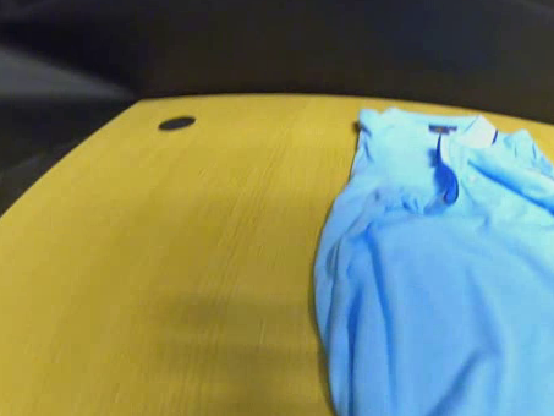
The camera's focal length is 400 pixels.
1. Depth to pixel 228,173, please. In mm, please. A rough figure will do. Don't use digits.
Four hundred one millimetres
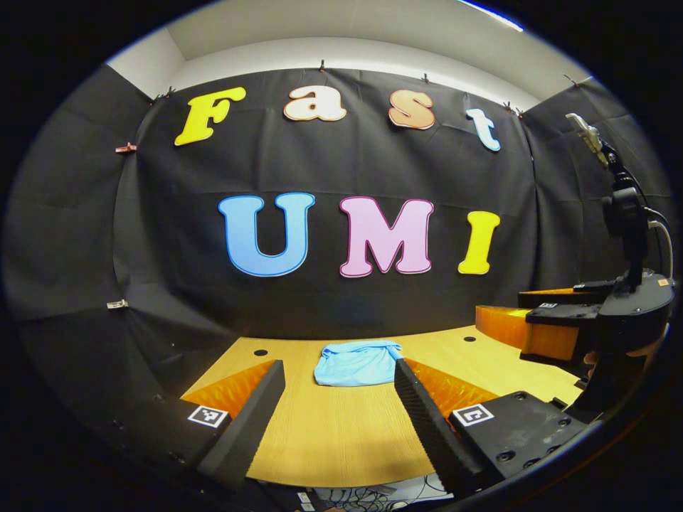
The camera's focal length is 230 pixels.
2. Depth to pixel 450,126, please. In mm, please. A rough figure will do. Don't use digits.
Seven hundred fifty-seven millimetres
